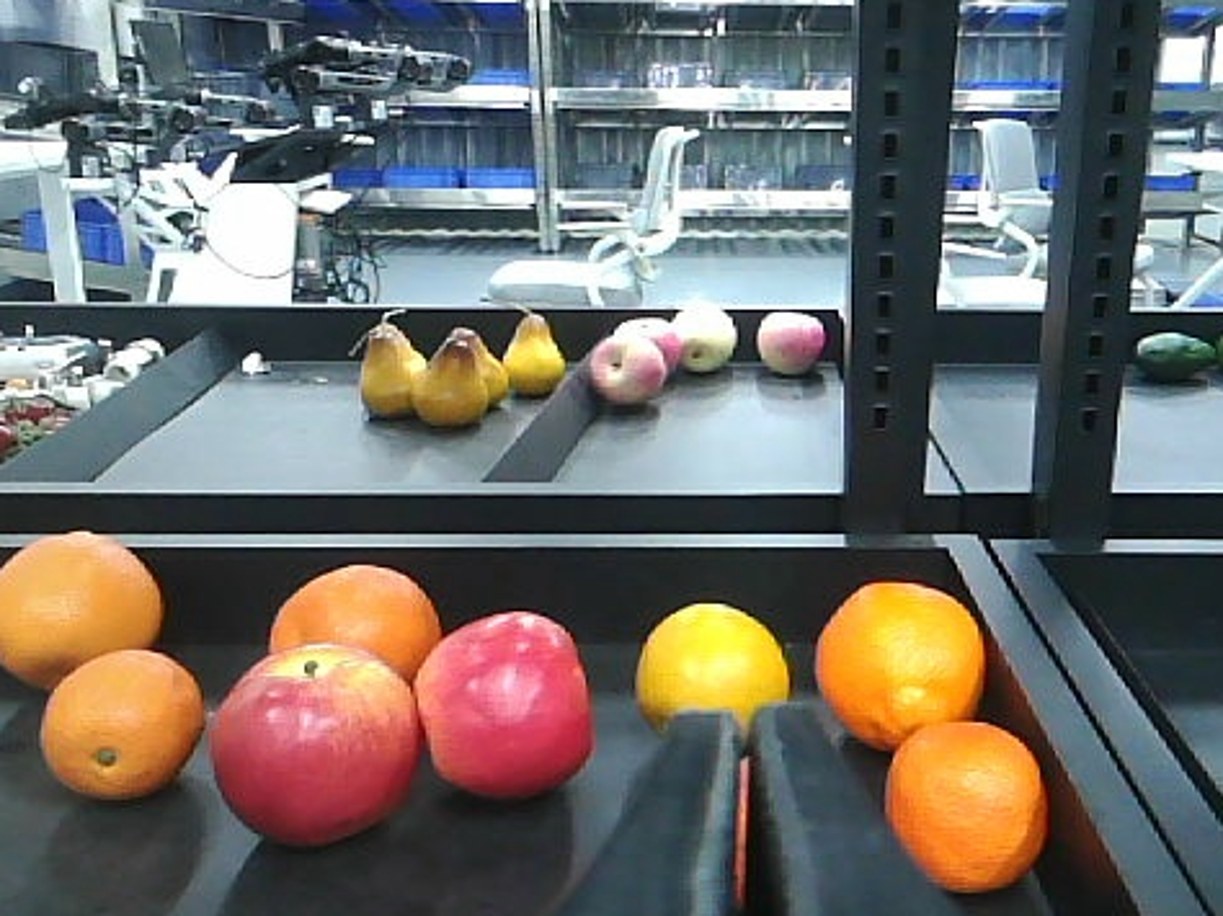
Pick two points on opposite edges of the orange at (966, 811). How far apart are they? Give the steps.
True span ≈ 7.2 cm
Opposite edges: (966, 723), (966, 891)
Span in the image = 891 − 723 = 168 px
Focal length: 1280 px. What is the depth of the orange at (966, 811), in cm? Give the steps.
Distance = focal length × true span / span in the image = 1280 × 7.2 / 168 = 54.9 cm
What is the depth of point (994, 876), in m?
0.561
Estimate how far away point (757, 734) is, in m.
0.112
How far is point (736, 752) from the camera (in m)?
0.106
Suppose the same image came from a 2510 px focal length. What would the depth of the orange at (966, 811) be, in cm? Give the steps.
Distance = focal length × true span / span in the image = 2510 × 7.2 / 168 = 107.6 cm
